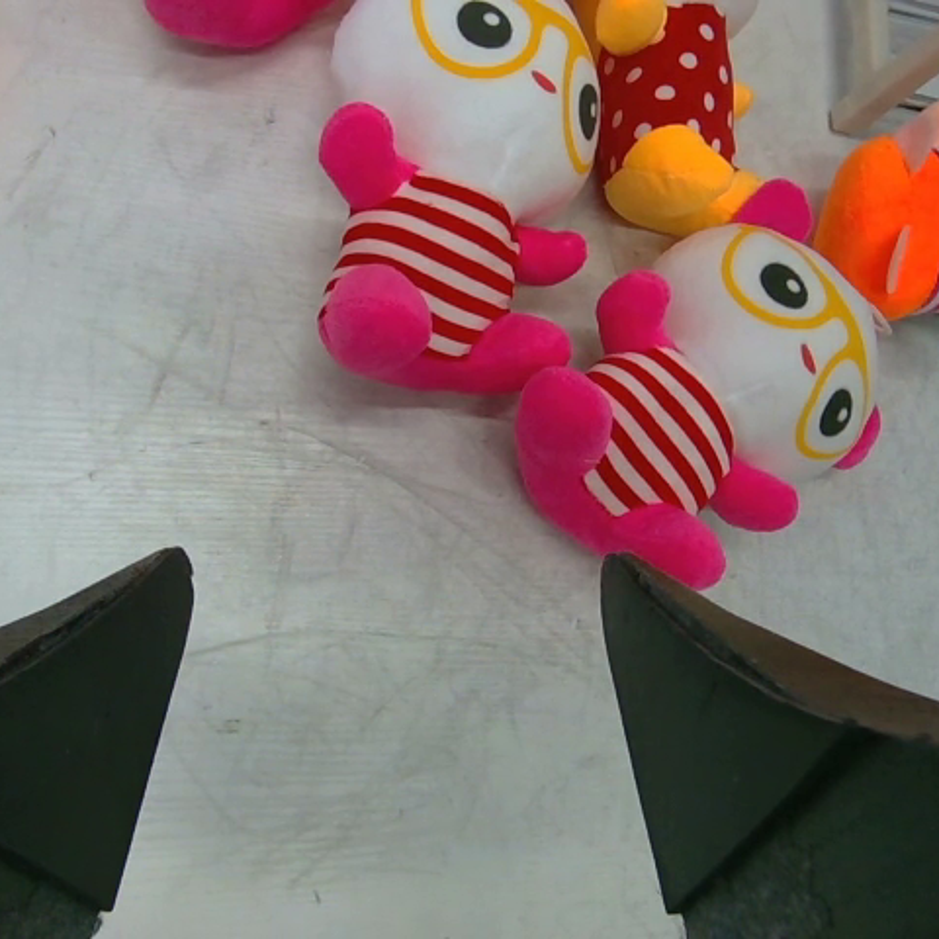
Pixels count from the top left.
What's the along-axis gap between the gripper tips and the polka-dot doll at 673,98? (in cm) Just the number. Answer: 25.5
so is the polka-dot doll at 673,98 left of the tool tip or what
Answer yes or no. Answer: no
